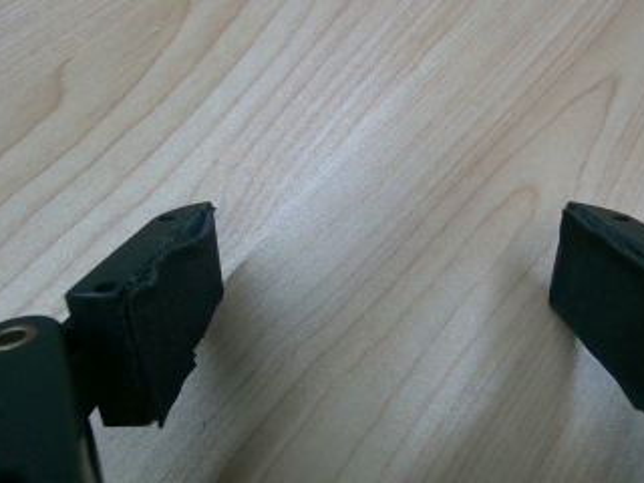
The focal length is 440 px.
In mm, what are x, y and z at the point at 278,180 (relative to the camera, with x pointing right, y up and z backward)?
(-11, 16, -118)

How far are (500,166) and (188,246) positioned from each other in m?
0.083

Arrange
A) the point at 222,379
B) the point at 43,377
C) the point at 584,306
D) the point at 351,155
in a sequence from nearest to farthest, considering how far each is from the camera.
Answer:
the point at 43,377, the point at 584,306, the point at 222,379, the point at 351,155

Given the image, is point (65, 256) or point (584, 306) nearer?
point (584, 306)

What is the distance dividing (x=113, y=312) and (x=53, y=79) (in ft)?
0.352

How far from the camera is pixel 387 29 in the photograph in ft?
0.453

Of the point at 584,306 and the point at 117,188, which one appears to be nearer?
the point at 584,306

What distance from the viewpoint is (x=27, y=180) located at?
4.84 inches

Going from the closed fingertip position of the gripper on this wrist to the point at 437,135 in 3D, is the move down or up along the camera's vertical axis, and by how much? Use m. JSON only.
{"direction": "up", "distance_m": 0.032}

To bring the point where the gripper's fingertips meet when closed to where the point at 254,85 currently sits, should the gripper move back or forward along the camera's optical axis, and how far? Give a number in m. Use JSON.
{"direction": "forward", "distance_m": 0.021}

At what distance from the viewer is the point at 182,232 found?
0.263 ft

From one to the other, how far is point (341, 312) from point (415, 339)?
0.060 ft

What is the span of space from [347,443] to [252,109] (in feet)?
0.301

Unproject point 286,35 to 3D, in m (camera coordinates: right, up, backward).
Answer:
(-0.011, 0.065, -0.139)

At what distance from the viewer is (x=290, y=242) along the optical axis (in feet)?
0.363

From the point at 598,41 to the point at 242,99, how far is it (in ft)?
0.371

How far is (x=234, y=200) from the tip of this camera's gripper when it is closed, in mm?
44

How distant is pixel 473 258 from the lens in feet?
0.346

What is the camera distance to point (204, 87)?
132 mm

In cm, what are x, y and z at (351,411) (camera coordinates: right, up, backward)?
(0.6, -3.7, -9.4)

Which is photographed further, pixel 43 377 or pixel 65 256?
pixel 65 256

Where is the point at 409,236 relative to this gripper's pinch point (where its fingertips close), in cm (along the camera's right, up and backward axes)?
(0.3, 0.3, 0.1)

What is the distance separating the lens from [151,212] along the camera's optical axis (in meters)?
0.117

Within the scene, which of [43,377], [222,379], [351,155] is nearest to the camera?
[43,377]

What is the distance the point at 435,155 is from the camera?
0.387 ft

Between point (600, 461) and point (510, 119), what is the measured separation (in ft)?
0.289

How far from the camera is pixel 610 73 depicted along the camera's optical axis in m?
0.125
